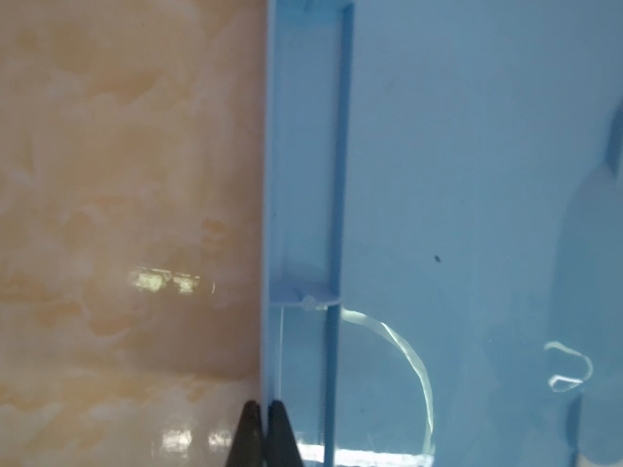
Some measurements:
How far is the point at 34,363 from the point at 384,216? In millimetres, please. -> Looks like 124 millimetres.
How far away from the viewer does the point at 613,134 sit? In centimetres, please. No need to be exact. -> Approximately 12 centimetres.
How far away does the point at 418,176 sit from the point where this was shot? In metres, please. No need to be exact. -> The depth is 0.11 metres.
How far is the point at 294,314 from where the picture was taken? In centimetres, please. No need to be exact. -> 10 centimetres or so.
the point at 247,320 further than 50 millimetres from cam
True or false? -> True
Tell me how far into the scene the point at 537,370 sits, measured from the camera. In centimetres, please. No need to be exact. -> It's roughly 12 centimetres from the lens.
